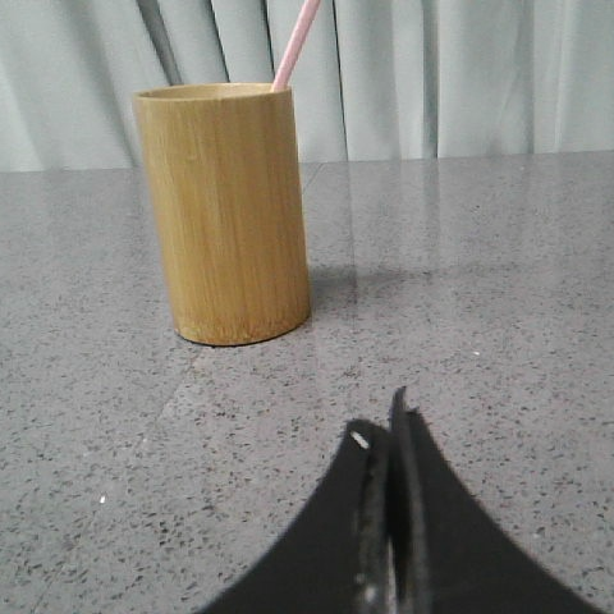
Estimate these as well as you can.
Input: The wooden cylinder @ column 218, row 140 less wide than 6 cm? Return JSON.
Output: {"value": false}
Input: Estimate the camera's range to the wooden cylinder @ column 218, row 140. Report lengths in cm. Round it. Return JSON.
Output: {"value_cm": 30}
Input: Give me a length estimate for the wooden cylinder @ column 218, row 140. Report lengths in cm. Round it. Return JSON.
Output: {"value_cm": 15}
